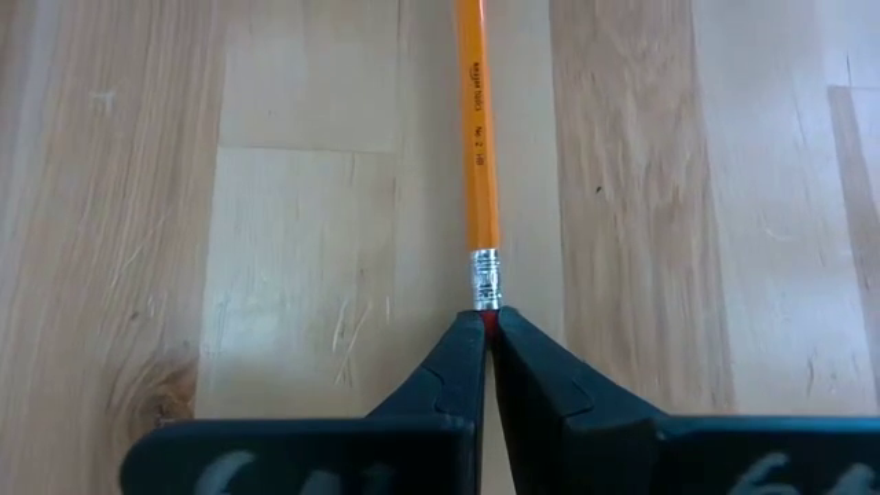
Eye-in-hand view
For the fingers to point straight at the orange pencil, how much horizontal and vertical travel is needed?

The offset is 2 millimeters left and 26 millimeters up.

